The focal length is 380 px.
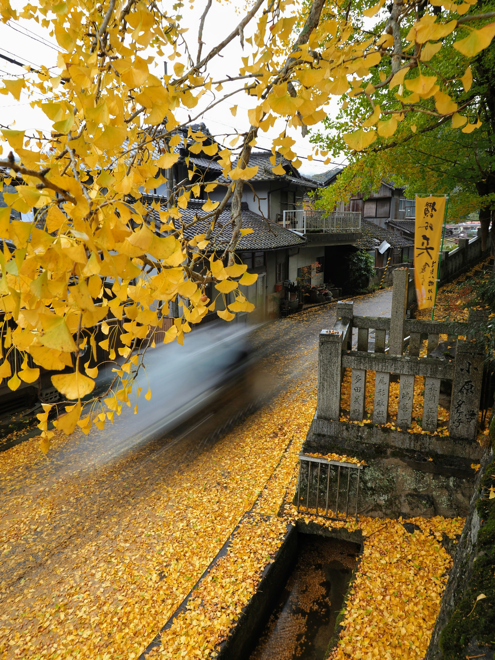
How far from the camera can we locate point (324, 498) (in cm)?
605

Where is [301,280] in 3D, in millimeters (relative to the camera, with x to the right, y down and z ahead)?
(3469, -3178, 24469)

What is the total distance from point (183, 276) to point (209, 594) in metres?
4.49

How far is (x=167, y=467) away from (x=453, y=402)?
5796mm

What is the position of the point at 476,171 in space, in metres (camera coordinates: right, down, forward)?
(6.82, -4.72, 11.29)

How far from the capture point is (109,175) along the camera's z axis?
1.68 metres

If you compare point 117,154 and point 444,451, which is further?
point 444,451

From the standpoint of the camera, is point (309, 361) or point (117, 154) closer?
point (117, 154)

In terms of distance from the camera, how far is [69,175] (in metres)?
1.98

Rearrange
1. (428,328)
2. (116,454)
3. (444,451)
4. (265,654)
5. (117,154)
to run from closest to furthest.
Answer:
(117,154) → (265,654) → (444,451) → (428,328) → (116,454)

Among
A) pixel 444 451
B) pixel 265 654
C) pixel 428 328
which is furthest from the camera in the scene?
pixel 428 328

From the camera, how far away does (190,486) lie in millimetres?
7422

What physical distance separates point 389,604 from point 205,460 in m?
4.69

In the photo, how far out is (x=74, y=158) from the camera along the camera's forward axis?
5.56ft

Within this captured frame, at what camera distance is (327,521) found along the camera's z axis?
5.93 metres

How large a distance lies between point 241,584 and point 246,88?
5.35 meters

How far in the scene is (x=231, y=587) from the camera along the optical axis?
477 cm

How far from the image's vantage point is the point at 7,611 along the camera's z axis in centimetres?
513

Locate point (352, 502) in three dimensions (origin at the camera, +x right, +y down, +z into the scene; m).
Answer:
(1.65, 2.71, 5.94)

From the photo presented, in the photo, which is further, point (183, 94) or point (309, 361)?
point (309, 361)

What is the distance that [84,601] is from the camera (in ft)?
16.5

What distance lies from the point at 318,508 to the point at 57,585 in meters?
4.01

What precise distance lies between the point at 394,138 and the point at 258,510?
30.4ft
